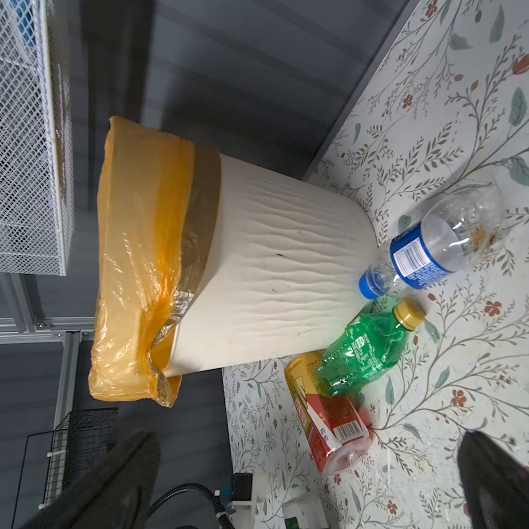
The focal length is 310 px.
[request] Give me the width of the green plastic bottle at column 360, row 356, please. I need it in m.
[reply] Around 0.066 m, I'd say.
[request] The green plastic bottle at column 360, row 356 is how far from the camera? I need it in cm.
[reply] 36.5 cm, roughly.
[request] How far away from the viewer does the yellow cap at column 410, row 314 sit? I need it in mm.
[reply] That's 328 mm.
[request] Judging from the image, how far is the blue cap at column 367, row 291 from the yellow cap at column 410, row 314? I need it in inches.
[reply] Best guess: 2.2 in.
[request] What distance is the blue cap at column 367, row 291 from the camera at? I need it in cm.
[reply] 36.2 cm, roughly.
